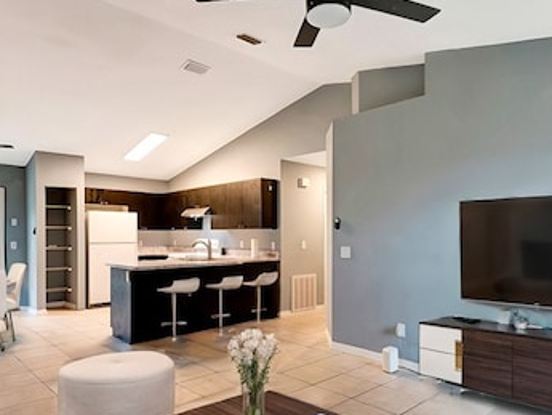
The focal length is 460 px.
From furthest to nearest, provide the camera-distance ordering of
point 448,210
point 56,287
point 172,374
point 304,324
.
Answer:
point 56,287 → point 304,324 → point 448,210 → point 172,374

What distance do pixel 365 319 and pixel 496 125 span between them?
2.33 m

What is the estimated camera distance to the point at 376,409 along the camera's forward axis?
3.44 m

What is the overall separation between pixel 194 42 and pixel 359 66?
1.88 m

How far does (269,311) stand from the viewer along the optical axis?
724 centimetres

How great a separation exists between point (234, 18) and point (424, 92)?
201 cm

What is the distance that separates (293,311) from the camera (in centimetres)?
754

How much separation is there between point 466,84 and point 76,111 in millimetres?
5041

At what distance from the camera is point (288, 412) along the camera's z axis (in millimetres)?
2291

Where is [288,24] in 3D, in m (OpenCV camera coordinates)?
(0.12, -1.70, 4.49)

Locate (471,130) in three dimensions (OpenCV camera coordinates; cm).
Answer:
(178, -69, 425)

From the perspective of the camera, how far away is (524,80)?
3951 millimetres

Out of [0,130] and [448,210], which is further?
[0,130]

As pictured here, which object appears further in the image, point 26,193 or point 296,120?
point 26,193

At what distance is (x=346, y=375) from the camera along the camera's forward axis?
14.1 ft

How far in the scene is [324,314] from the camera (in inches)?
296

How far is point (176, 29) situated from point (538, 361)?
14.8ft

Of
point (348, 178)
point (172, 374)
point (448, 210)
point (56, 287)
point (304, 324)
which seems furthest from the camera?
point (56, 287)

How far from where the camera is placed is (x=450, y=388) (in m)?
3.91

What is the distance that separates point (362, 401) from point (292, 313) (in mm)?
3908

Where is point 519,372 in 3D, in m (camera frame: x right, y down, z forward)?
(1.86, 1.26, 3.39)

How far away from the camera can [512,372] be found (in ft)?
11.3
